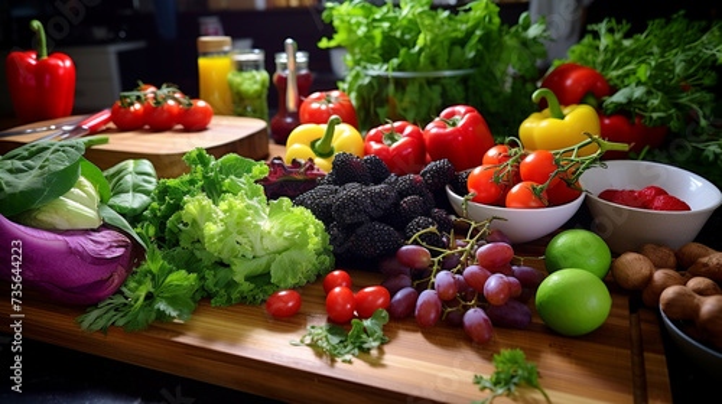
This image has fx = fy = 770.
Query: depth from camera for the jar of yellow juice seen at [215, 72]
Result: Close to 116.3 centimetres.
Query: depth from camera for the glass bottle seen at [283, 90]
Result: Close to 112.0 centimetres.
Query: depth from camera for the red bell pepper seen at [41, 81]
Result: Close to 113.9 centimetres.
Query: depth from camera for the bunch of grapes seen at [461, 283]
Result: Close to 68.2 centimetres.
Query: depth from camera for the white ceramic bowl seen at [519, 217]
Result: Close to 74.4 centimetres.
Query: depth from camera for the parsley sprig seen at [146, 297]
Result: Close to 68.9 centimetres.
